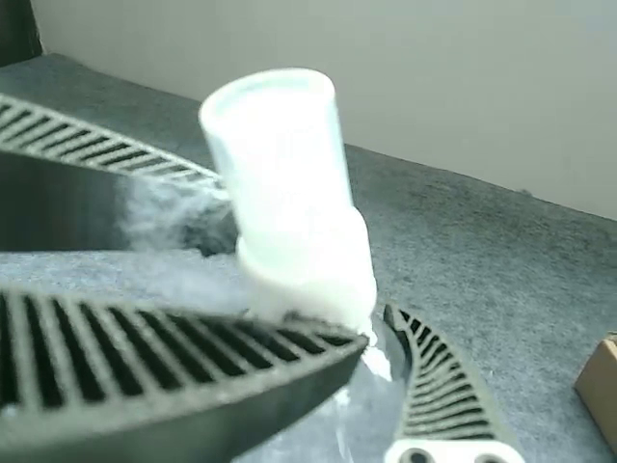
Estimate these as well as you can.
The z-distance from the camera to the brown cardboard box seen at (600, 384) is 23 centimeters.
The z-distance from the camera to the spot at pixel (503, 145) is 42 centimeters.
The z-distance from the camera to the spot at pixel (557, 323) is 29 centimeters.
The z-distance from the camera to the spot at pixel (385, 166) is 46 centimeters.
